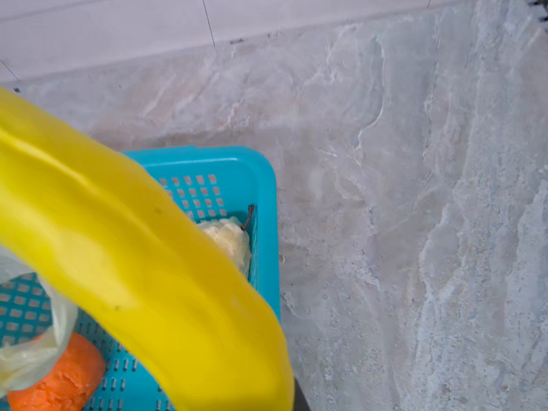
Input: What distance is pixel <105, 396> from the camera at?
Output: 259 mm.
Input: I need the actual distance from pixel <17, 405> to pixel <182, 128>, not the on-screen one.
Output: 300 mm.
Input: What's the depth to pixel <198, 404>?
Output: 66 mm.
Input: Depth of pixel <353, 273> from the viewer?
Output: 292 mm.
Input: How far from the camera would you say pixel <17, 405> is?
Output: 215 mm.
